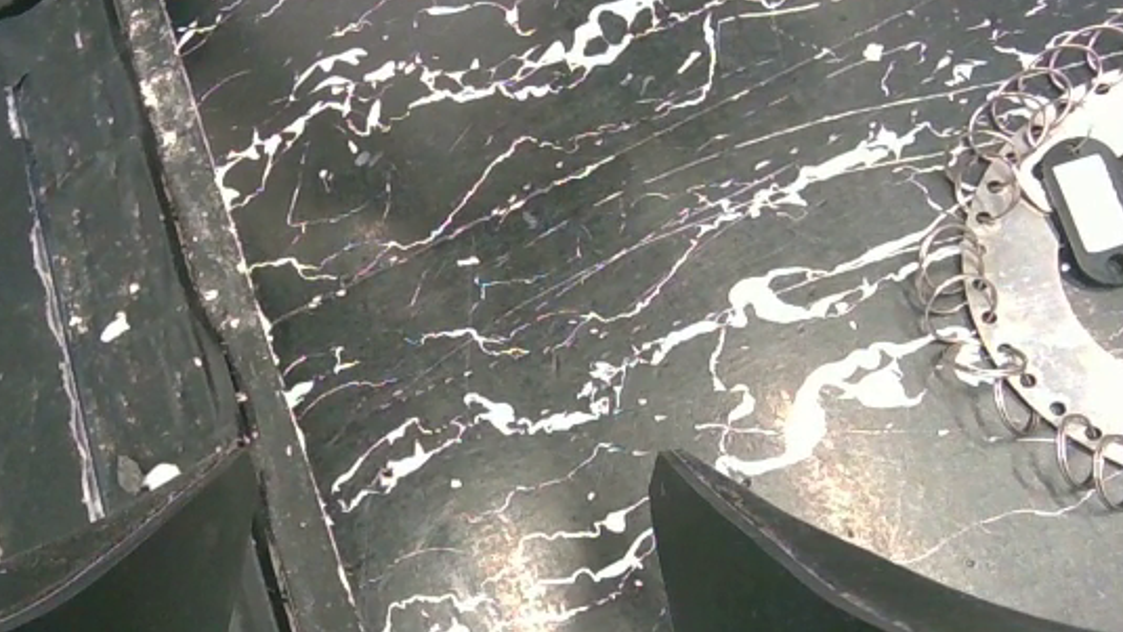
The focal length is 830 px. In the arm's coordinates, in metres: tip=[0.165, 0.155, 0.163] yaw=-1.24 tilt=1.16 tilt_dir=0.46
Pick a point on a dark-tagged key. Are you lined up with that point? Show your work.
Dark-tagged key: pixel (1084, 177)
Spot straight below the gripper: (577, 532)
Error right in the image ≈ 0.168 m
Error up in the image ≈ 0.105 m
Image right, in the arm's axes = (cos(yaw), sin(yaw)) = (cos(-1.24), sin(-1.24)) = (0.325, -0.946)
Image up, in the arm's axes = (-sin(yaw), cos(yaw)) = (0.946, 0.325)
Move = error right × image right + error up × image up = 0.168 × (0.325, -0.946) + 0.105 × (0.946, 0.325) = (0.154, -0.125) m
Target = tip + move = (0.165, 0.155) + (0.154, -0.125) = (0.319, 0.030) m
Length of the move = √(0.154² + (-0.125)²) = 0.198 m
Lined up (within 0.02 m)? 0.198 ≥ 0.02, so no
